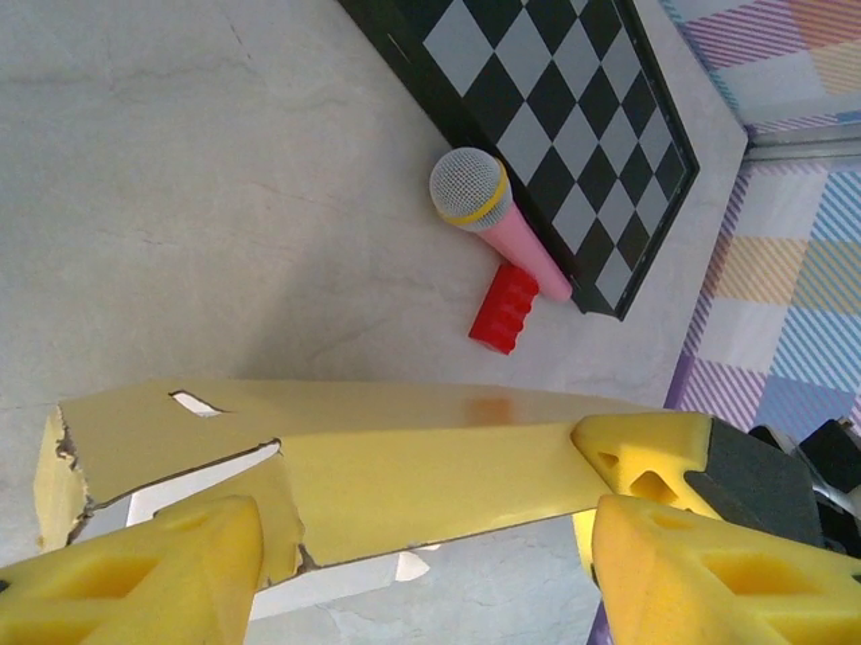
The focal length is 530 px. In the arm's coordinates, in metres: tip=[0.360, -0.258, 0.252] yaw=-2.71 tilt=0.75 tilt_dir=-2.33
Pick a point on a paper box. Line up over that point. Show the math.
Paper box: pixel (431, 458)
Where the gripper would land: (358, 480)
Gap right in the picture ≈ 0.022 m
Gap up in the picture ≈ -0.003 m
Picture right, in the arm's axes = (cos(yaw), sin(yaw)) = (cos(-2.71), sin(-2.71)) = (-0.908, -0.418)
Picture up, in the arm's axes = (-sin(yaw), cos(yaw)) = (0.418, -0.908)
Move = gap right × picture right + gap up × picture up = 0.022 × (-0.908, -0.418) + (-0.003) × (0.418, -0.908) = (-0.021, -0.006) m
Target = tip + move = (0.360, -0.258) + (-0.021, -0.006) = (0.339, -0.264) m
Length of the move = √((-0.021)² + (-0.006)²) = 0.022 m
Lined up to begin with (within 0.02 m)? 0.022 ≥ 0.02, so no
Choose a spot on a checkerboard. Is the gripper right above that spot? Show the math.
Checkerboard: pixel (565, 121)
Where the gripper would land: (358, 480)
Gap right in the picture ≈ 0.284 m
Gap up in the picture ≈ 0.121 m
Picture right, in the arm's axes = (cos(yaw), sin(yaw)) = (cos(-2.71), sin(-2.71)) = (-0.908, -0.418)
Picture up, in the arm's axes = (-sin(yaw), cos(yaw)) = (0.418, -0.908)
Move = gap right × picture right + gap up × picture up = 0.284 × (-0.908, -0.418) + 0.121 × (0.418, -0.908) = (-0.207, -0.229) m
Target = tip + move = (0.360, -0.258) + (-0.207, -0.229) = (0.153, -0.487) m
Length of the move = √((-0.207)² + (-0.229)²) = 0.309 m
Lined up (within 0.02 m)? 0.309 ≥ 0.02, so no
